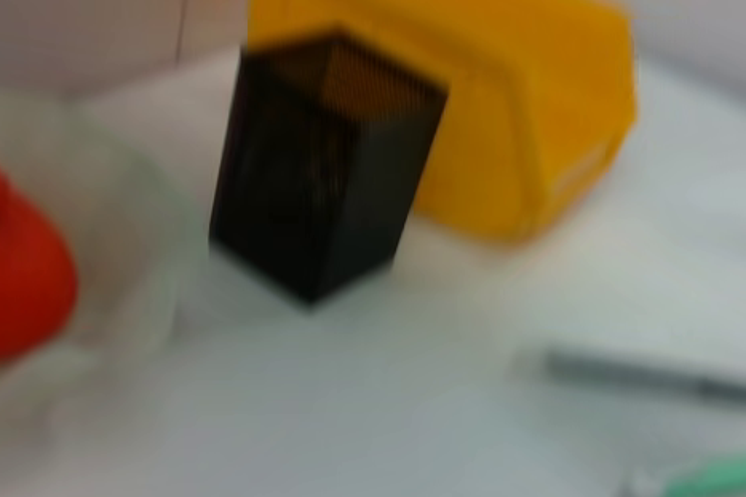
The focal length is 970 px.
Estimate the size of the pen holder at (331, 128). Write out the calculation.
Actual size ~ 12.5 cm
Opposite edges: (277, 283), (356, 40)
Size in the image = sqrt((356 - 277)**2 + (283 - 40)**2) = 256 px
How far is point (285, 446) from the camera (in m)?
0.398
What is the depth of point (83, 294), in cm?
42.7
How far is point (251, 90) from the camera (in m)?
0.431
